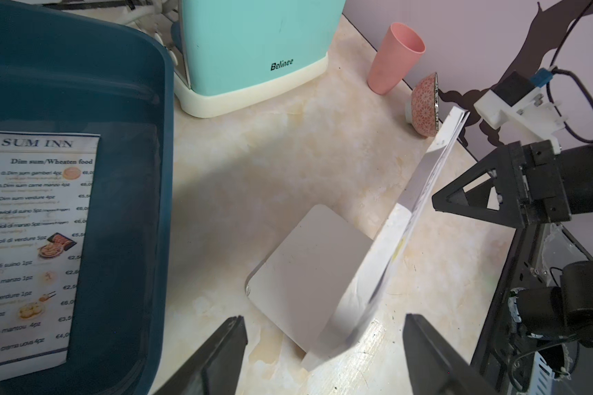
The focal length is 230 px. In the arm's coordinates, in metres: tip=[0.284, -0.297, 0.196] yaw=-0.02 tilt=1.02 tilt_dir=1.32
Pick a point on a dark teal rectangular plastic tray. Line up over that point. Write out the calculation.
Dark teal rectangular plastic tray: pixel (81, 75)
Spot straight below the gripper: (261, 335)
Offset right in the picture ≈ -0.228 m
Offset up in the picture ≈ 0.230 m
Picture right, in the arm's axes = (cos(yaw), sin(yaw)) = (cos(-0.02), sin(-0.02)) = (1.000, -0.020)
Picture up, in the arm's axes = (-sin(yaw), cos(yaw)) = (0.020, 1.000)
Move = offset right × picture right + offset up × picture up = -0.228 × (1.000, -0.020) + 0.230 × (0.020, 1.000) = (-0.223, 0.235) m
Target = tip + move = (0.284, -0.297) + (-0.223, 0.235) = (0.061, -0.062) m
Length of the move = √((-0.223)² + 0.235²) = 0.324 m
Lined up before the move (within 0.02 m)? 0.324 ≥ 0.02, so no
